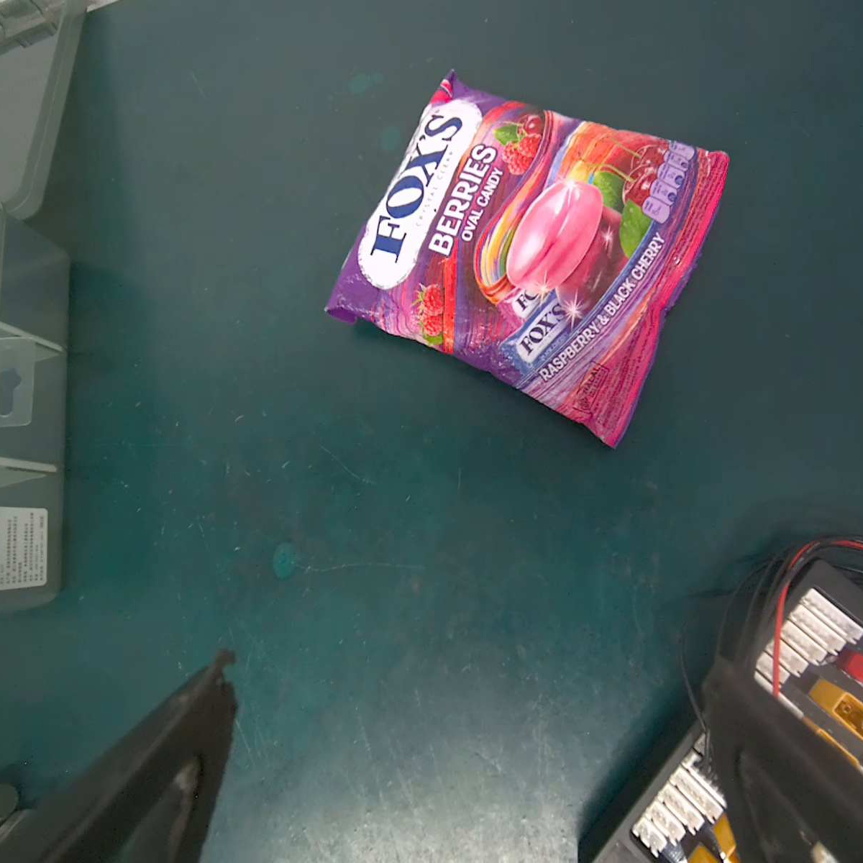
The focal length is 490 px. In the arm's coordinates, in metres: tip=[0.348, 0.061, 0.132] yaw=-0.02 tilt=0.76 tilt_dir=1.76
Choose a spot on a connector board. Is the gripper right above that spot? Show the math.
Connector board: pixel (861, 710)
Going straight down, the gripper lands at: (517, 622)
Gap right in the image ~ 0.115 m
Gap up in the image ~ -0.022 m
Image right, in the arm's axes = (cos(yaw), sin(yaw)) = (cos(-0.02), sin(-0.02)) = (1.000, -0.020)
Image up, in the arm's axes = (-sin(yaw), cos(yaw)) = (0.020, 1.000)
Move = gap right * image right + gap up * image up = 0.115 * (1.000, -0.020) + (-0.022) * (0.020, 1.000) = (0.115, -0.024) m
Target = tip + move = (0.348, 0.061) + (0.115, -0.024) = (0.463, 0.037) m
Length of the move = sqrt(0.115**2 + (-0.024)**2) = 0.117 m
Lined up (within 0.02 m)? 0.117 >= 0.02, so no
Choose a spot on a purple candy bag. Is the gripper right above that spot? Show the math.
Purple candy bag: pixel (526, 254)
Going straight down, the gripper lands at: (517, 622)
Gap right in the image ~ 0.011 m
Gap up in the image ~ 0.143 m
Image right, in the arm's axes = (cos(yaw), sin(yaw)) = (cos(-0.02), sin(-0.02)) = (1.000, -0.020)
Image up, in the arm's axes = (-sin(yaw), cos(yaw)) = (0.020, 1.000)
Move = gap right * image right + gap up * image up = 0.011 * (1.000, -0.020) + 0.143 * (0.020, 1.000) = (0.014, 0.143) m
Target = tip + move = (0.348, 0.061) + (0.014, 0.143) = (0.362, 0.204) m
Length of the move = sqrt(0.014**2 + 0.143**2) = 0.144 m
Lined up (within 0.02 m)? 0.144 >= 0.02, so no
